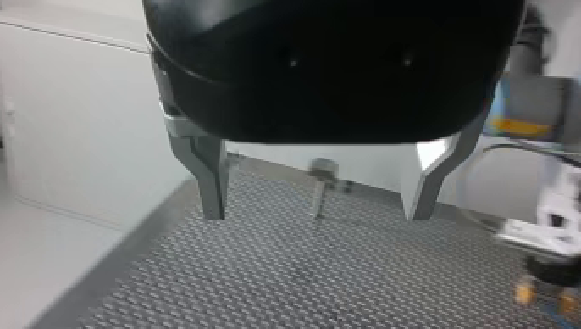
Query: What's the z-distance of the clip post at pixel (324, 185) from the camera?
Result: 0.853 meters.
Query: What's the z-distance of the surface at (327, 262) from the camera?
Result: 0.775 meters.
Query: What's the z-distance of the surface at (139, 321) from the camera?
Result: 0.621 meters.
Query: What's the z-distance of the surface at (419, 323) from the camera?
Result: 0.683 meters.
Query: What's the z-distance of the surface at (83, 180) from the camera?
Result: 1.853 meters.
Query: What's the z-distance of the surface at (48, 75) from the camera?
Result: 1.703 meters.
